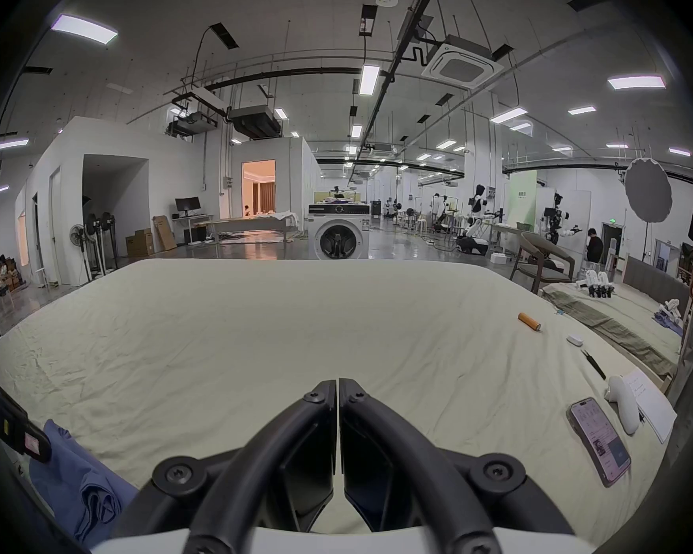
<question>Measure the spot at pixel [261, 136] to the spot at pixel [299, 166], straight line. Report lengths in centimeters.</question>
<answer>159.5 centimeters.</answer>
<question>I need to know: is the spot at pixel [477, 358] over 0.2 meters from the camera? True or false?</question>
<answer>True.</answer>
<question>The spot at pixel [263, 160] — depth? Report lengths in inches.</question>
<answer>243.6 inches.</answer>
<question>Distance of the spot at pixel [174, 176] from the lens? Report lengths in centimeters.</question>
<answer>447.9 centimeters.</answer>
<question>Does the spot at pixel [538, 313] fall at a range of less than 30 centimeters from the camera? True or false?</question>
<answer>False.</answer>
